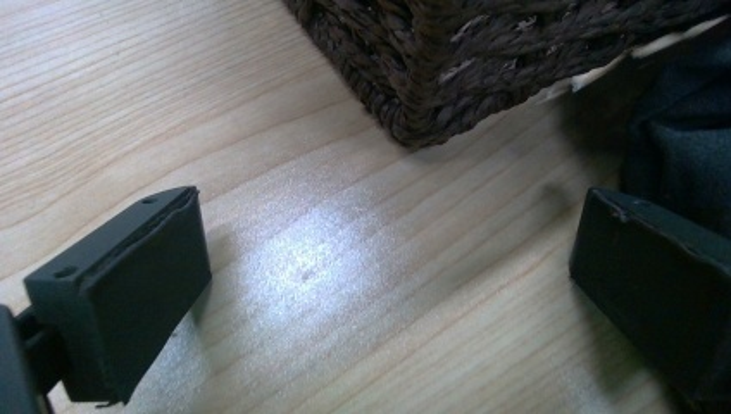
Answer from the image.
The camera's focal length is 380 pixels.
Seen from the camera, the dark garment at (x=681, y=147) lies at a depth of 7.5 cm.
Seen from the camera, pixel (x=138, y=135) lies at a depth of 11.2 cm.
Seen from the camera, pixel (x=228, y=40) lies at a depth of 12.7 cm.
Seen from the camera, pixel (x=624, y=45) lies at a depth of 9.8 cm.
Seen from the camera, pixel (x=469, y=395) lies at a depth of 8.6 cm.
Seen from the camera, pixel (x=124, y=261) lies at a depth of 6.1 cm.
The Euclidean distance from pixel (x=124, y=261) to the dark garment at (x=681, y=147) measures 10.6 cm.
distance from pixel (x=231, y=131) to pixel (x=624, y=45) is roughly 11.2 cm
